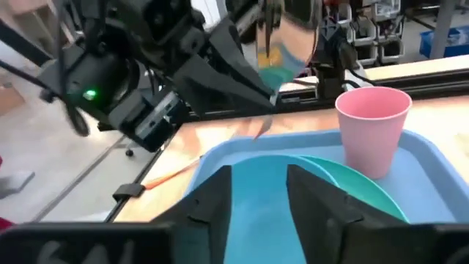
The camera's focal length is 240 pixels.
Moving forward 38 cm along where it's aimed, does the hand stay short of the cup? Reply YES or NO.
NO
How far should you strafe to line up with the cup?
Right 14 cm
